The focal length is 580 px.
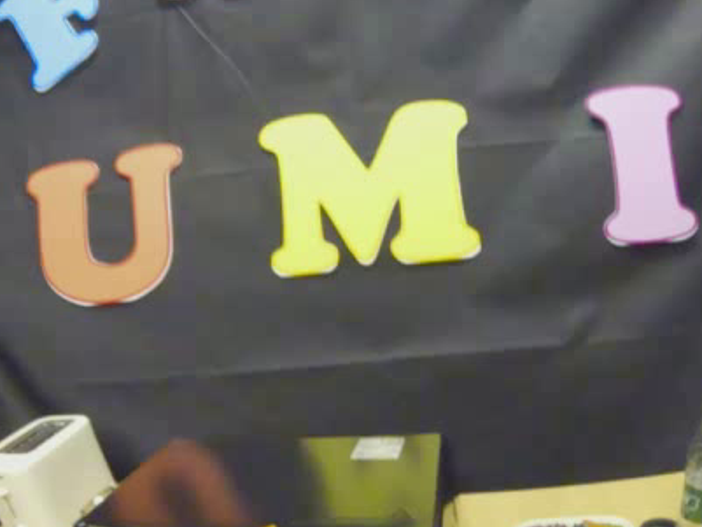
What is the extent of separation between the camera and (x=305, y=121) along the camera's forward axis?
932 mm

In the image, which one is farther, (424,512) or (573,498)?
(573,498)

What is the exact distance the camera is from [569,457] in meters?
0.852

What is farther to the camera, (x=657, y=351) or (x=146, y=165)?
(x=146, y=165)

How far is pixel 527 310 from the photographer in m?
0.867

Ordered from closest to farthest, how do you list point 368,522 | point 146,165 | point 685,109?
point 368,522 < point 685,109 < point 146,165

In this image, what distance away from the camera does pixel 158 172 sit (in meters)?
0.939

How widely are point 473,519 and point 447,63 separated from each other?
808 millimetres

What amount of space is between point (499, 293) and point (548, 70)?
1.433 ft

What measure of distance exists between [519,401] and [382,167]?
19.60 inches

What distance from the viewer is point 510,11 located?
86.2 centimetres

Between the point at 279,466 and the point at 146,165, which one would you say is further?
the point at 146,165

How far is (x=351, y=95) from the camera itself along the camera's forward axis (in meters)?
0.919

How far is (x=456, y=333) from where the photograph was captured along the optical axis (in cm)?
89.0

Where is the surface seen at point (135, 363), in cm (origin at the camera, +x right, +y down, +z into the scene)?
(-39.7, 19.4, 95.1)

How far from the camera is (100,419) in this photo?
0.944 metres

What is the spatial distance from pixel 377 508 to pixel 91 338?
0.727 meters

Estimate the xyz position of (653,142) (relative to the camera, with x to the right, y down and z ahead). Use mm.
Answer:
(490, -241, 809)

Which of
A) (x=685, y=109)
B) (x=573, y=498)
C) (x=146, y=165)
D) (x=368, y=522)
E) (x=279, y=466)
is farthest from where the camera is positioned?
(x=146, y=165)

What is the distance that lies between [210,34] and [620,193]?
31.12 inches

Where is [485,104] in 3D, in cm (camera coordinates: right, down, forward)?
(21.5, -30.5, 87.6)

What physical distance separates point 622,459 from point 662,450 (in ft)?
0.248

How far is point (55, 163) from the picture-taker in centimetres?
93.0
